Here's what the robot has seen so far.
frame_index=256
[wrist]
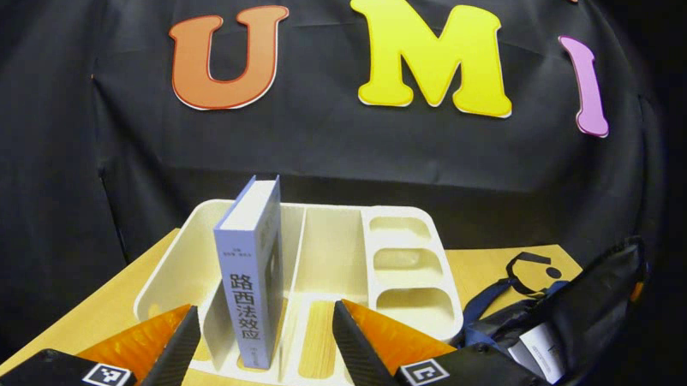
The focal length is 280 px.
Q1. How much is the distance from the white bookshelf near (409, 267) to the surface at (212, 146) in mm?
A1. About 488mm

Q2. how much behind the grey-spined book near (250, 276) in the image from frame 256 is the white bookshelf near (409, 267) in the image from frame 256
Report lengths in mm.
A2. About 110mm

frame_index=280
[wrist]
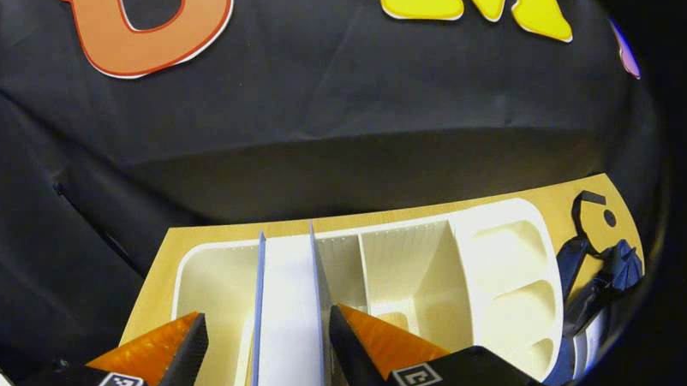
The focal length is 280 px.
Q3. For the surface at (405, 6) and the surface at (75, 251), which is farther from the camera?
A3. The surface at (75, 251)

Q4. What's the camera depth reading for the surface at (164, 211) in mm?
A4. About 478mm

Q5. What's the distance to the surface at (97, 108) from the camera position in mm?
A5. About 274mm

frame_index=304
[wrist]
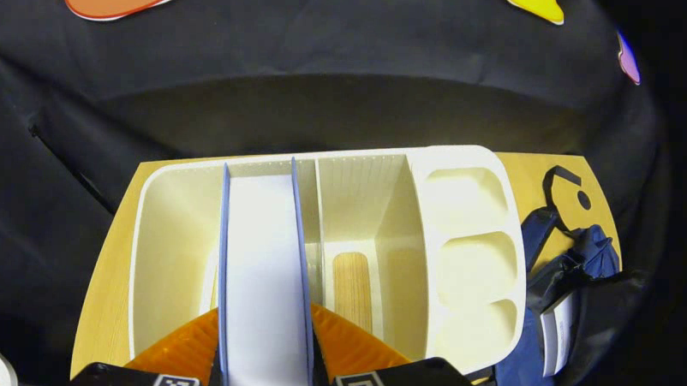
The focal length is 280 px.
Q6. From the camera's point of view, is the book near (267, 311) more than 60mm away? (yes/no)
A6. Yes

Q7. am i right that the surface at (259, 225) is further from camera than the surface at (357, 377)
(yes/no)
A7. Yes

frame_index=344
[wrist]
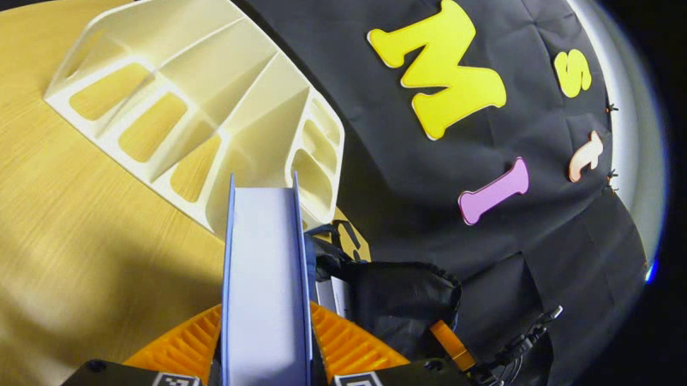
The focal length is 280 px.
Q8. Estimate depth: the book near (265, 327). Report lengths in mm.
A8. About 100mm

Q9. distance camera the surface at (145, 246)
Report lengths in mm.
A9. About 202mm

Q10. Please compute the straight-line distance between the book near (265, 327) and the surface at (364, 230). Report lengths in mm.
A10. About 795mm

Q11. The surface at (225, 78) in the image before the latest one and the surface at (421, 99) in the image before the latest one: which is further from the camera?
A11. The surface at (421, 99) in the image before the latest one

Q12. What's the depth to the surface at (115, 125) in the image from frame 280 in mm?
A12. About 302mm

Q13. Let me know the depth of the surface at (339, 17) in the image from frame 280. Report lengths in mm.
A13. About 264mm

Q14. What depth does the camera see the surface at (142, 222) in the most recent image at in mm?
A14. About 209mm

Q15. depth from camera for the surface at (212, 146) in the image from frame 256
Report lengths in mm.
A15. About 542mm

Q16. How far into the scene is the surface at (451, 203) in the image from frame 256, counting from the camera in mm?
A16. About 578mm

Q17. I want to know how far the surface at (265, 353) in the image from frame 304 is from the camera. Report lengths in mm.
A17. About 94mm

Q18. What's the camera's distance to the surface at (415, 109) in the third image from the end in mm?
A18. About 348mm

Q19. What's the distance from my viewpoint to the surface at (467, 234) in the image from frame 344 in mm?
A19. About 827mm

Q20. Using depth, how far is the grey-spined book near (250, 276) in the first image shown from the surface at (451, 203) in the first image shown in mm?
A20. About 494mm

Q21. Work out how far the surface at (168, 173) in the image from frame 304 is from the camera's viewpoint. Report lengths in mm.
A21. About 209mm

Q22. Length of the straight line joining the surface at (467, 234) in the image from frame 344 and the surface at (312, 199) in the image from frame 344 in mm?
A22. About 702mm

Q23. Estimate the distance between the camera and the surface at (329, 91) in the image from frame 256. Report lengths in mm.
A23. About 523mm

